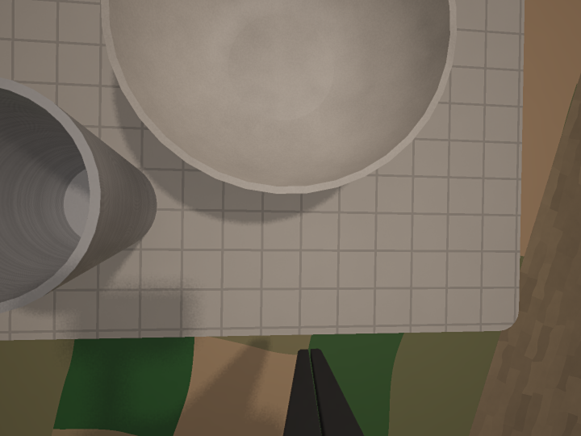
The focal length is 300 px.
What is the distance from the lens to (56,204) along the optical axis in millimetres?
153

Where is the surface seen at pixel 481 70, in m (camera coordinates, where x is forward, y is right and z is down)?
(0.181, 0.115, -0.089)

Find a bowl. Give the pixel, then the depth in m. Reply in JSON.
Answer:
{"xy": [282, 82], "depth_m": 0.167}

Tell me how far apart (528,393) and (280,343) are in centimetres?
154.1

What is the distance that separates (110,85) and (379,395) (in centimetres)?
23.2

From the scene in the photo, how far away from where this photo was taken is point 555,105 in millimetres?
186

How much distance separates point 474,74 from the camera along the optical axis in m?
0.181

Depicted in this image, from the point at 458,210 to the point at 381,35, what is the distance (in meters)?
0.108

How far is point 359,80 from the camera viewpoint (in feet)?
0.547

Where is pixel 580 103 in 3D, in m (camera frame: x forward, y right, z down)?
(1.214, 1.171, -0.461)

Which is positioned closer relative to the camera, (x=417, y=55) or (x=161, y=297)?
(x=417, y=55)

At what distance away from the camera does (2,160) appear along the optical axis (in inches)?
4.74

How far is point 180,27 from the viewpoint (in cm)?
15.1

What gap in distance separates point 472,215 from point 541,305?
1.404 meters

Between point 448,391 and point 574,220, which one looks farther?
point 574,220

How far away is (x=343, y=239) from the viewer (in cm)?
17.5

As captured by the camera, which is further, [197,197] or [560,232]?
[560,232]

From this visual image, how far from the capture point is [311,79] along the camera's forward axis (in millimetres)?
169

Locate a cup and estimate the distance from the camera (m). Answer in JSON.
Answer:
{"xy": [60, 198], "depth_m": 0.155}
